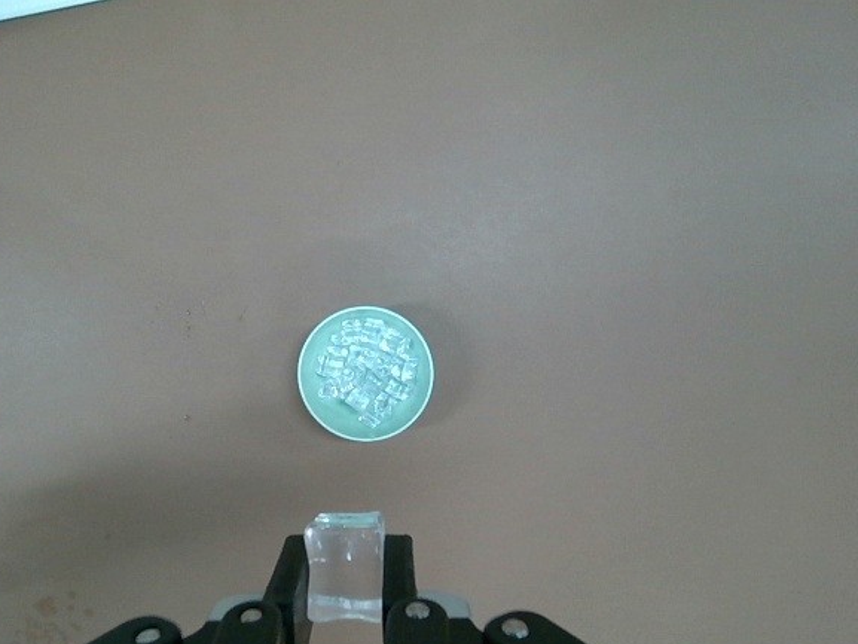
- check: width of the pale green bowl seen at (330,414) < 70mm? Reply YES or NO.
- NO
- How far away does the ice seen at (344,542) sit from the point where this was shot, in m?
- 0.155m
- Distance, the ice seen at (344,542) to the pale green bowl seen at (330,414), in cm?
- 44.1cm
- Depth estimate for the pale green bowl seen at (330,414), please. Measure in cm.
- 59.5cm
